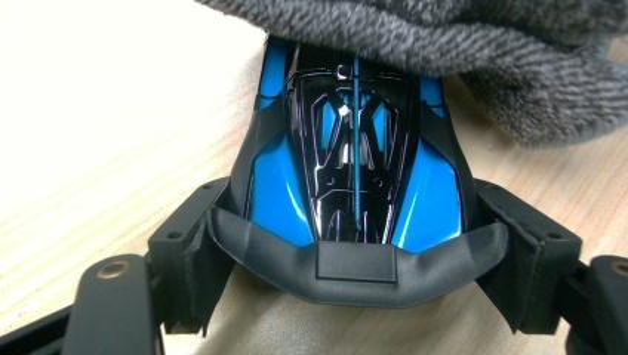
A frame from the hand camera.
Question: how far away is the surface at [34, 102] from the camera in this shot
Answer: 13.5 centimetres

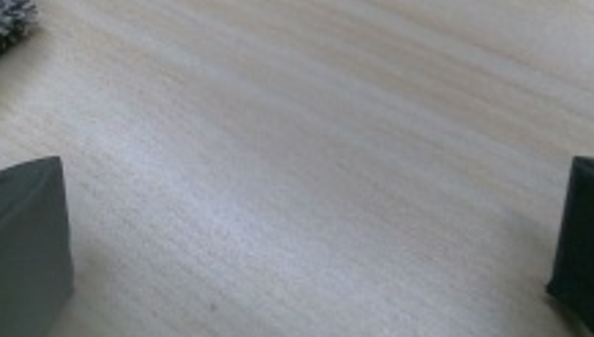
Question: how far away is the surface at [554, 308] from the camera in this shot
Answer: 10.3 centimetres

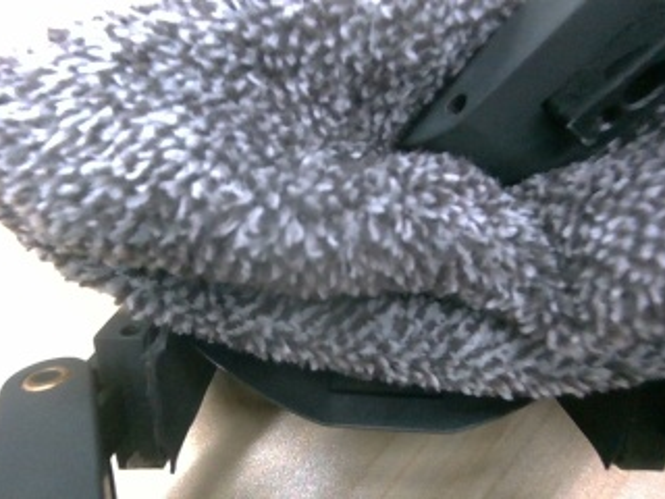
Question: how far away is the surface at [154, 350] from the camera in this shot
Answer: 6.2 centimetres

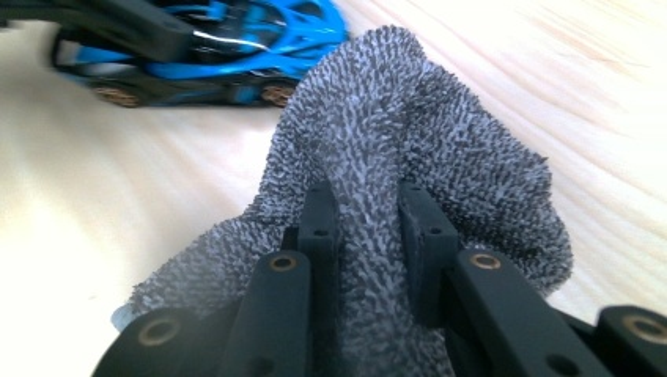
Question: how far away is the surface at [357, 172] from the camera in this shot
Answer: 8.2 centimetres

